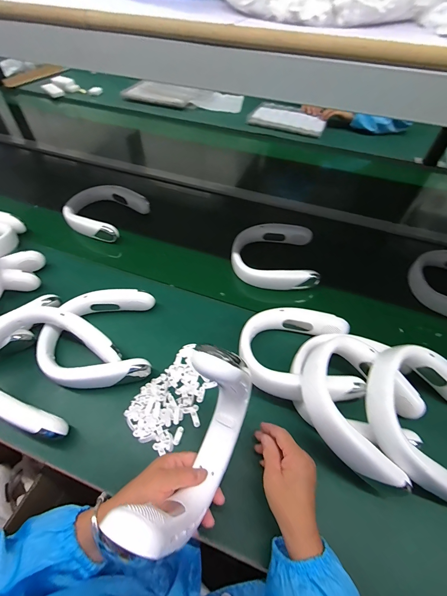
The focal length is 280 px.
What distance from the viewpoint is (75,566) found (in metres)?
0.304

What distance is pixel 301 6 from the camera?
28.3 cm

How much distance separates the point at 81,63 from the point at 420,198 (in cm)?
221.1

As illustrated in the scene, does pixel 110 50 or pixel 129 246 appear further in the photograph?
pixel 110 50

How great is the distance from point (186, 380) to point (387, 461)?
1.082 ft

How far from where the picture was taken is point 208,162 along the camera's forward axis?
7.077 ft

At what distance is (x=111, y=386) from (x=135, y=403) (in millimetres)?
57

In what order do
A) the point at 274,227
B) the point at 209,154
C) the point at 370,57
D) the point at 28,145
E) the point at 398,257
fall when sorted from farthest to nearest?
the point at 209,154 → the point at 398,257 → the point at 28,145 → the point at 274,227 → the point at 370,57

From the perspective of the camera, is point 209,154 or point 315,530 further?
point 209,154

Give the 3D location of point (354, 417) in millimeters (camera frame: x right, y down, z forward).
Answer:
(211, 192, 456)

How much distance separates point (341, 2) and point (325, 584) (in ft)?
1.886

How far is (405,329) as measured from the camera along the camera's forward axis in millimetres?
624

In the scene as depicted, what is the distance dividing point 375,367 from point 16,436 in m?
0.594

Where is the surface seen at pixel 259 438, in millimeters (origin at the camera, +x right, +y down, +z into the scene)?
(54, 209, 423)

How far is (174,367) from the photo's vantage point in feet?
1.780

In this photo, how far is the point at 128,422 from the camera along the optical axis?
478mm

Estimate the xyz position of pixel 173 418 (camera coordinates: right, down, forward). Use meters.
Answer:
(-0.086, 0.205, 0.483)

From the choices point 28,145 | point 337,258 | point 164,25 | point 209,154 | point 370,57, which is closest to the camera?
point 370,57

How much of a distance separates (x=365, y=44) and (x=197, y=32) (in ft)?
0.554

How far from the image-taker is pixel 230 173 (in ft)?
7.137

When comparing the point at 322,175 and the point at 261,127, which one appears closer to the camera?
the point at 261,127

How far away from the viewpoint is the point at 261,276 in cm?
66.1

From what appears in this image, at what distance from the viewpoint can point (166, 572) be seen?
1.370 feet
